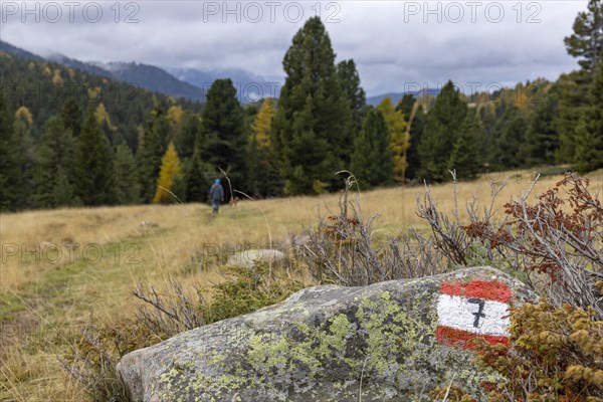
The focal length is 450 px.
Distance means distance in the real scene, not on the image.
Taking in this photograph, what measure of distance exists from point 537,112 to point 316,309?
50297 millimetres

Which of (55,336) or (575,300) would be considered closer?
(575,300)

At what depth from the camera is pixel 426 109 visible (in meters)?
49.5

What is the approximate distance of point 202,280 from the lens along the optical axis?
5.42 m

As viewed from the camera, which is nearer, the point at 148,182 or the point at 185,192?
the point at 185,192

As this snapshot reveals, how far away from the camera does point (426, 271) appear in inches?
122

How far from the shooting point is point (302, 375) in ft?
6.45

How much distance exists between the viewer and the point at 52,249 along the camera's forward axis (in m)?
11.8

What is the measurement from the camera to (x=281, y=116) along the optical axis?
88.9 feet

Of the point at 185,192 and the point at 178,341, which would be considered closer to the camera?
the point at 178,341

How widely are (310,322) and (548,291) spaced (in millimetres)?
1094

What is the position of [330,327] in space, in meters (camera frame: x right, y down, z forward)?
(0.13, 0.58, 2.07)

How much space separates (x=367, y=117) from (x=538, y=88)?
21.5m

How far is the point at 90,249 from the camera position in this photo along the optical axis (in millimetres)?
11875

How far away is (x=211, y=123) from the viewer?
3362 centimetres

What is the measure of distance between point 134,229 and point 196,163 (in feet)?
73.5

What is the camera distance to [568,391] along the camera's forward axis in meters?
1.32

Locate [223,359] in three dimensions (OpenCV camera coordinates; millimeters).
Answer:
(-346, 704, 2012)

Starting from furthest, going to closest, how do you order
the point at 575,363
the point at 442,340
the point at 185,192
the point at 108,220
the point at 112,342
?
1. the point at 185,192
2. the point at 108,220
3. the point at 112,342
4. the point at 442,340
5. the point at 575,363

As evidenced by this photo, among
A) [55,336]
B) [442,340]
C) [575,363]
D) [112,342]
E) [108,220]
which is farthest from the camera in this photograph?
[108,220]

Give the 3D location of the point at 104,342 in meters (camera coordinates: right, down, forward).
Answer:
(-1.50, 1.07, 3.44)

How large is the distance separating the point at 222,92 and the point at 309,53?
9.34 metres

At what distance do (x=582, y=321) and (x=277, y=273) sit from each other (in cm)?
349
